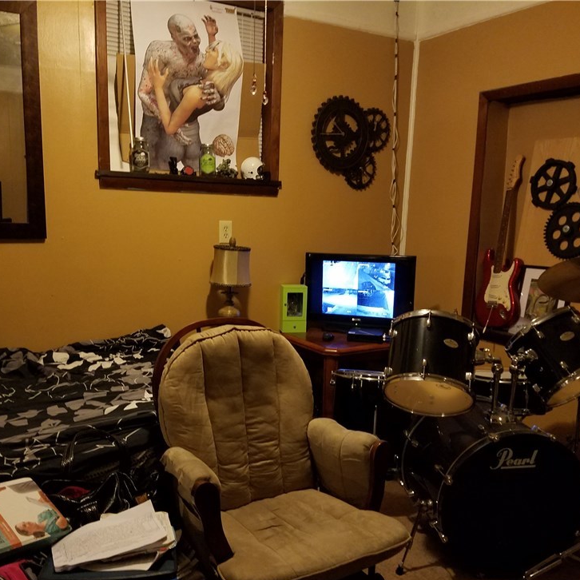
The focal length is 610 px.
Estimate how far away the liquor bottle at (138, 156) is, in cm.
297.7
